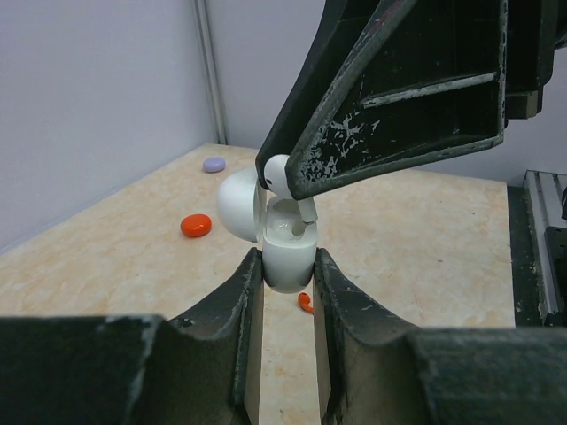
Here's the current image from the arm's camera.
**What's the as-the-crow-flies distance from point (118, 128) to point (485, 166) in cm? Return JSON.**
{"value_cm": 74.5}

**How much extra distance from the camera does point (483, 249) have compared with point (327, 312) in cm? Return JSON.**
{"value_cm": 38.7}

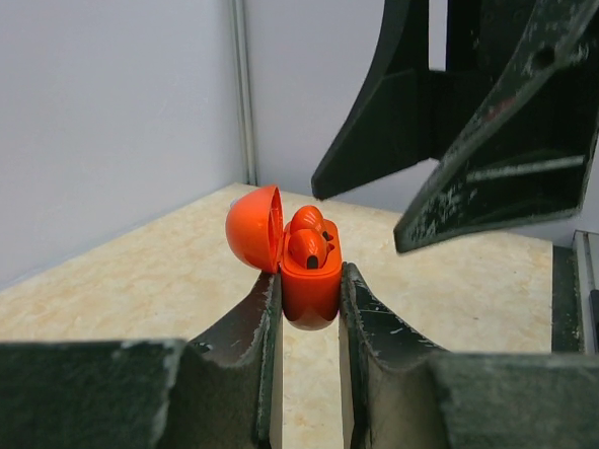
**What's the as-the-crow-flies distance from point (528, 168) to point (299, 251) in cm? Return JSON.**
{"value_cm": 9.4}

**How much extra distance from the camera does point (201, 62) have compared with point (261, 347) in cm? Return JSON.**
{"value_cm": 74.9}

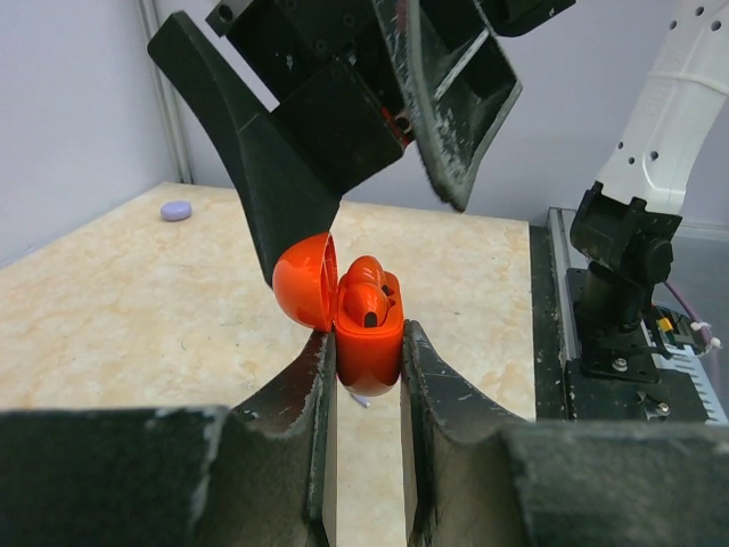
**What's the as-the-crow-flies distance from point (425, 250) to point (185, 259) in cm? Return JSON.**
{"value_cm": 34.4}

